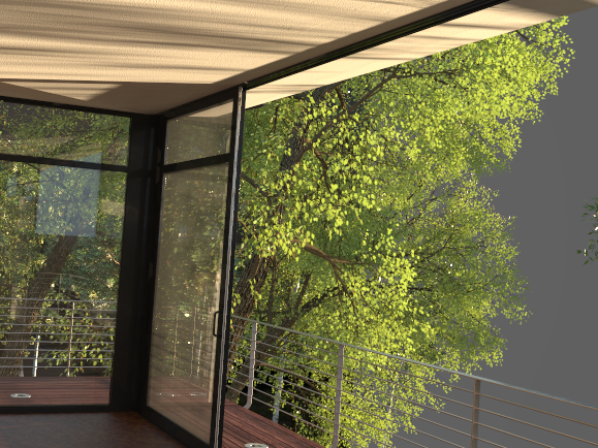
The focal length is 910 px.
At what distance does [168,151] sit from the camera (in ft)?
24.1

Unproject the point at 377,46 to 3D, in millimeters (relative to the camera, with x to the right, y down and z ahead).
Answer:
(415, -936, 4802)

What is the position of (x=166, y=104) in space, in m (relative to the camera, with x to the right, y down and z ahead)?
(-1.01, -0.92, 7.00)

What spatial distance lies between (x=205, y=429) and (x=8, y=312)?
82.4 inches

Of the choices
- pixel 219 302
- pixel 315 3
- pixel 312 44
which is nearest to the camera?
pixel 315 3

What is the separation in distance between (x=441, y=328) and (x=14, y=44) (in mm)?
16081

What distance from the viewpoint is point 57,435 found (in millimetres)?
6552

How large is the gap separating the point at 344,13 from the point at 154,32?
0.81 m

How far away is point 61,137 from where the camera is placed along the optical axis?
7382mm

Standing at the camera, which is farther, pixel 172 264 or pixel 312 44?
pixel 172 264

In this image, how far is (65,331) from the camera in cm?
740

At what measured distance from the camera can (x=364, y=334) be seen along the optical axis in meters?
12.5

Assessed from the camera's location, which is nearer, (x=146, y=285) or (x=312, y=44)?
(x=312, y=44)

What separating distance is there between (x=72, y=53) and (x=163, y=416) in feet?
11.4

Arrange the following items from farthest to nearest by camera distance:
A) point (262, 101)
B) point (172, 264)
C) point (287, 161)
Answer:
point (287, 161), point (262, 101), point (172, 264)

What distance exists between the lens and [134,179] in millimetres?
7638

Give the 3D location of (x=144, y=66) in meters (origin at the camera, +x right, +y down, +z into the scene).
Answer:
(-0.83, -0.84, 4.87)

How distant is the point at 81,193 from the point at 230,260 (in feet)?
6.47

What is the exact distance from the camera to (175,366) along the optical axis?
268 inches

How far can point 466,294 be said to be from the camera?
16812 millimetres

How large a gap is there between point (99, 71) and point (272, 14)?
1600 millimetres

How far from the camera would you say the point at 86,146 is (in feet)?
24.5
